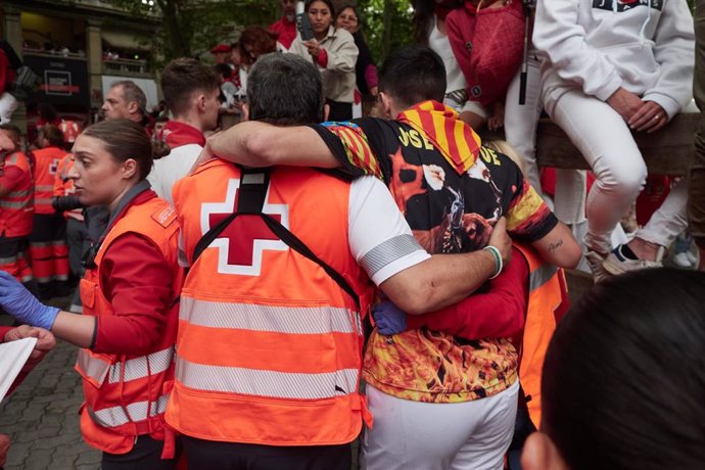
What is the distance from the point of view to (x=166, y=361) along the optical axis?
8.16ft

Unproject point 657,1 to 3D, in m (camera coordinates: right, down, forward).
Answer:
(1.48, -1.13, 2.92)

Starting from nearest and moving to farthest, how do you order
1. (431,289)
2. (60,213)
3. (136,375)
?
(431,289)
(136,375)
(60,213)

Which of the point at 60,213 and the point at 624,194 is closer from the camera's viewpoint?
the point at 624,194

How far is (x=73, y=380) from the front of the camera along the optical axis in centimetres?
562

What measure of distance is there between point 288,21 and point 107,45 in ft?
97.8

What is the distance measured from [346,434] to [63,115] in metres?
31.9

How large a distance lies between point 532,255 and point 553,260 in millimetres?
82

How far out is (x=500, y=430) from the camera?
220 cm

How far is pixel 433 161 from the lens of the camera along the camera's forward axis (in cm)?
212

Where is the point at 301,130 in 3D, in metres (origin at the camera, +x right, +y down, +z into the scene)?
(-0.16, -0.33, 1.88)

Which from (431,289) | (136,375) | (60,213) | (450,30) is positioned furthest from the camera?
(60,213)

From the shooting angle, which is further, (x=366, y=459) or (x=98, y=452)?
(x=98, y=452)

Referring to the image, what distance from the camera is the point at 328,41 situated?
19.8ft

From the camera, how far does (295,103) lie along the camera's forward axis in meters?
2.01

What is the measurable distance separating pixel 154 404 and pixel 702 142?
248cm

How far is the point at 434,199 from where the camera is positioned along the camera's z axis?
6.88 feet

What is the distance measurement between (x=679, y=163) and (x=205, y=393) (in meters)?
2.41

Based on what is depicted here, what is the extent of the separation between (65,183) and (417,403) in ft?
24.0

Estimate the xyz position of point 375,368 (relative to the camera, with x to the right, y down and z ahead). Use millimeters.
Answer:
(80, 464, 2090)

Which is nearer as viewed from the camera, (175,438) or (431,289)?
(431,289)

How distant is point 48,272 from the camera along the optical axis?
28.0ft

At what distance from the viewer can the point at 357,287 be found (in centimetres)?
203
